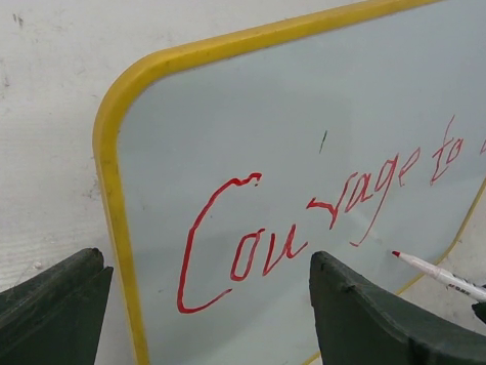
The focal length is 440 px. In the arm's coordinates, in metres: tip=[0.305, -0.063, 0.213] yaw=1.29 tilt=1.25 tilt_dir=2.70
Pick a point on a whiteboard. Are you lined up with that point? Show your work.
Whiteboard: pixel (303, 135)
Going straight down, the gripper lands at: (170, 276)
Offset right in the picture ≈ 0.044 m
Offset up in the picture ≈ 0.057 m
Picture right, in the arm's axes = (cos(yaw), sin(yaw)) = (cos(1.29), sin(1.29)) = (0.277, 0.961)
Picture up, in the arm's axes = (-sin(yaw), cos(yaw)) = (-0.961, 0.277)
Move = offset right × picture right + offset up × picture up = 0.044 × (0.277, 0.961) + 0.057 × (-0.961, 0.277) = (-0.043, 0.058) m
Target = tip + move = (0.305, -0.063) + (-0.043, 0.058) = (0.262, -0.005) m
Length of the move = √((-0.043)² + 0.058²) = 0.072 m
Lined up (within 0.02 m)? 0.072 ≥ 0.02, so no
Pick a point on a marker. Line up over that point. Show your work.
Marker: pixel (480, 294)
Going straight down, the gripper lands at: (170, 276)
Offset right in the picture ≈ 0.236 m
Offset up in the picture ≈ 0.011 m, ignoring height (the point only appears below the landing spot because of the viewpoint)
Picture right, in the arm's axes = (cos(yaw), sin(yaw)) = (cos(1.29), sin(1.29)) = (0.277, 0.961)
Picture up, in the arm's axes = (-sin(yaw), cos(yaw)) = (-0.961, 0.277)
Move = offset right × picture right + offset up × picture up = 0.236 × (0.277, 0.961) + 0.011 × (-0.961, 0.277) = (0.055, 0.230) m
Target = tip + move = (0.305, -0.063) + (0.055, 0.230) = (0.360, 0.167) m
Length of the move = √(0.055² + 0.230²) = 0.236 m
Lined up before the move (within 0.02 m)? 0.236 ≥ 0.02, so no
